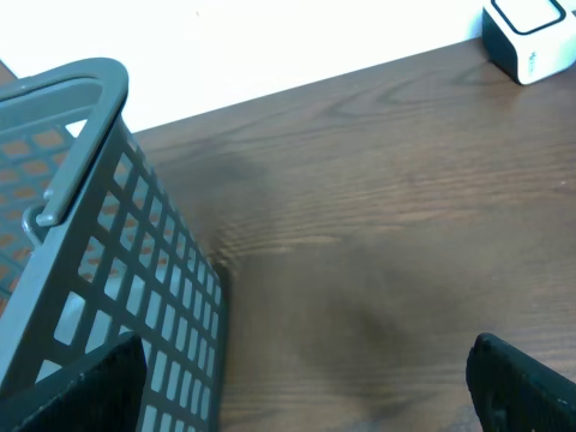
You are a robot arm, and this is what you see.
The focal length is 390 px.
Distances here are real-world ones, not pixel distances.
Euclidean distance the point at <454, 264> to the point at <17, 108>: 0.43 m.
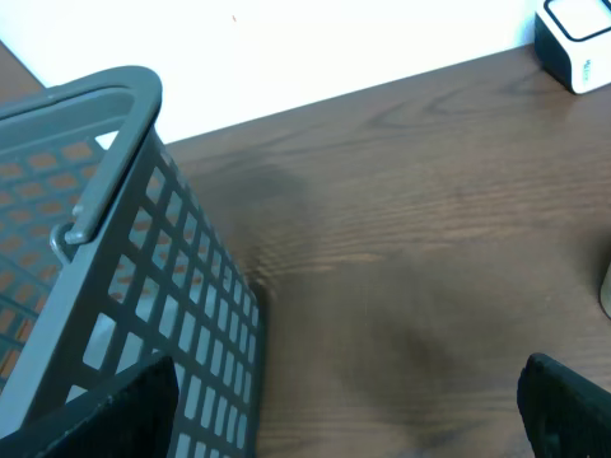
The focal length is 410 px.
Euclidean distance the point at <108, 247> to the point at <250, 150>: 0.51 m.
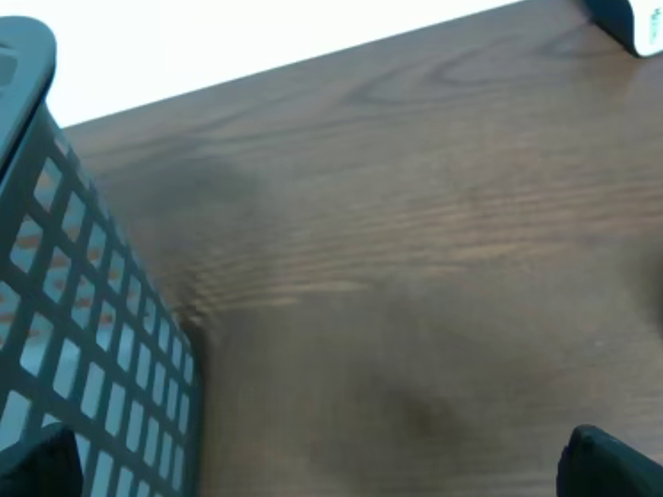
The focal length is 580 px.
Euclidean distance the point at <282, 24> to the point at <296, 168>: 0.20 m.
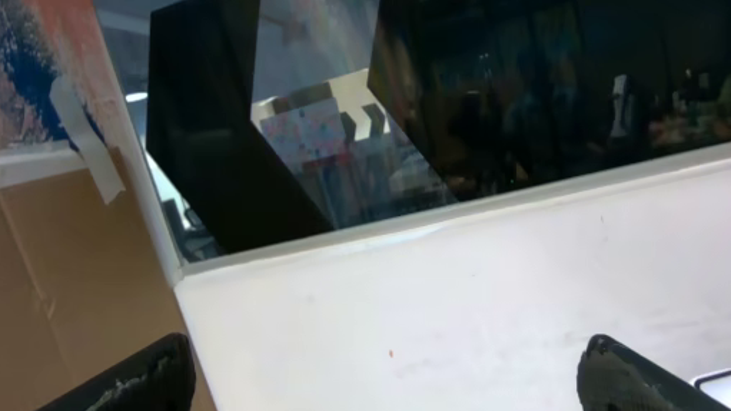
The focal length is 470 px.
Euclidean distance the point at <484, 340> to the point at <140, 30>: 0.77 m.
